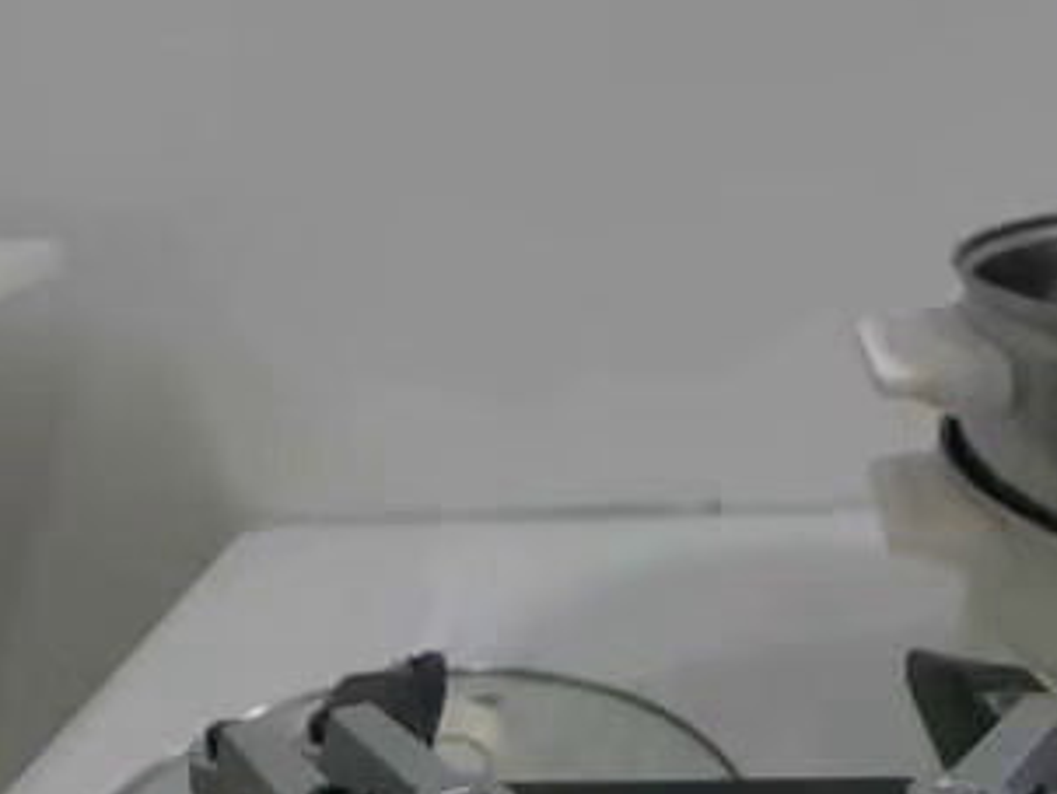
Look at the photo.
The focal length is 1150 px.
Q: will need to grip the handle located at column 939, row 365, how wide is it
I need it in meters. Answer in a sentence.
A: A grasp on the handle located at column 939, row 365 requires a jaw opening of about 0.049 meters.
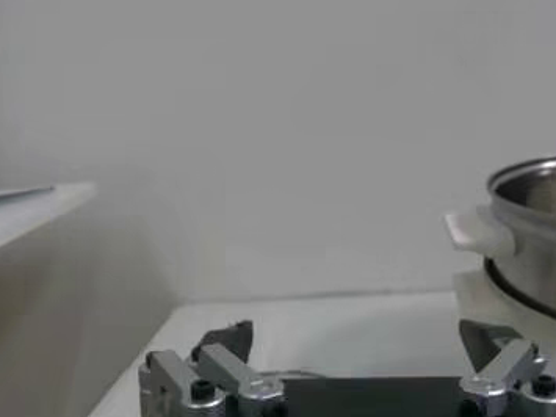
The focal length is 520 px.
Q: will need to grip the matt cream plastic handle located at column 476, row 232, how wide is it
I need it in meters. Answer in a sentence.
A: A grasp on the matt cream plastic handle located at column 476, row 232 requires a jaw opening of about 0.042 meters.
